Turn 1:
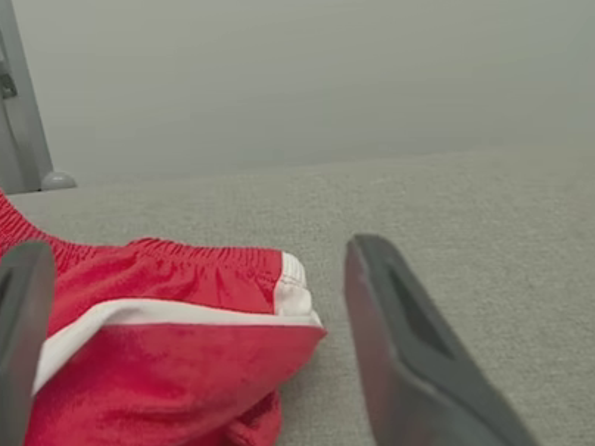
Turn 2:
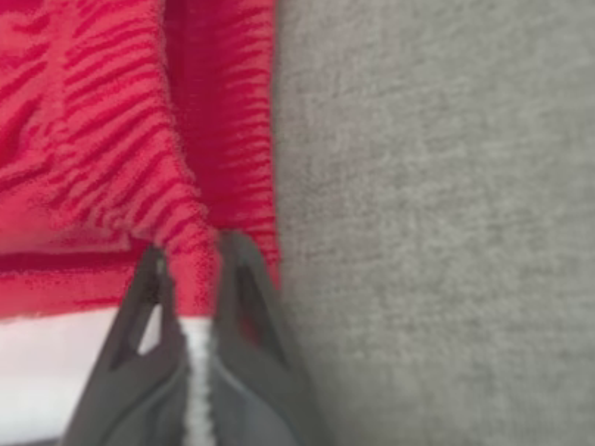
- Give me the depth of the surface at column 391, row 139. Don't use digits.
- eleven centimetres
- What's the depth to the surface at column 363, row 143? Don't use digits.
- eleven centimetres
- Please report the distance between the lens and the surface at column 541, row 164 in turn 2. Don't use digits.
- ten centimetres
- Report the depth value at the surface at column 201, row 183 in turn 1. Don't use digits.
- forty-eight centimetres
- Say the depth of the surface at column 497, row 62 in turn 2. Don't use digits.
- ten centimetres
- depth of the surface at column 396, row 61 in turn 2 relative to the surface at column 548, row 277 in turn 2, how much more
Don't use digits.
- two centimetres
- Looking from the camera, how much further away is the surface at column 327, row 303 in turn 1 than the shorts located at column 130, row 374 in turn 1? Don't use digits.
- thirteen centimetres
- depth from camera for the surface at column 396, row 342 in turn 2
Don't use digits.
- nine centimetres
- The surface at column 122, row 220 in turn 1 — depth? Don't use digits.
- forty-four centimetres
